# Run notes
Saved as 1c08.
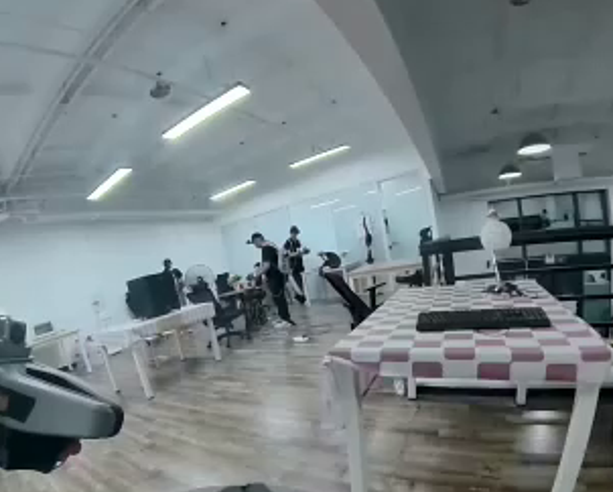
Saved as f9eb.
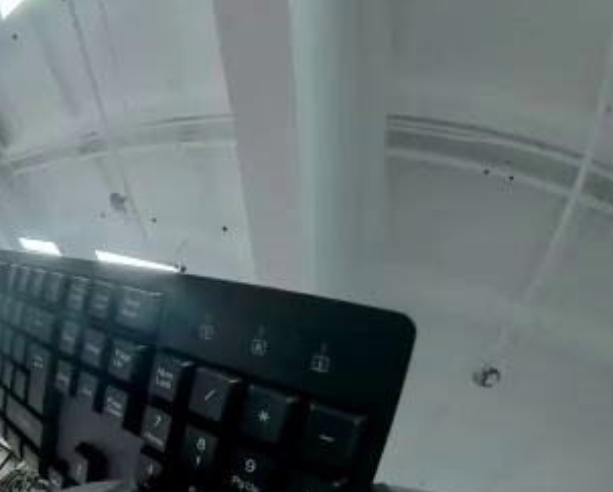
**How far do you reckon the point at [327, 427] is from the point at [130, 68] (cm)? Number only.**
299

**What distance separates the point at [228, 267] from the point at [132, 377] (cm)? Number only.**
346

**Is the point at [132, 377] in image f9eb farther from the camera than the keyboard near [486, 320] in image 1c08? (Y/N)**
N

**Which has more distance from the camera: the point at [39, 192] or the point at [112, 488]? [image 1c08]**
point at [39, 192]

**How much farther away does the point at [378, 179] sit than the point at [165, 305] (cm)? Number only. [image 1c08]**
332

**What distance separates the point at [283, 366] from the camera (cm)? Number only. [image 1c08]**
295

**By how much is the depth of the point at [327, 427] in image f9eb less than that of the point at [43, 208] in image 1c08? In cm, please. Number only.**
420

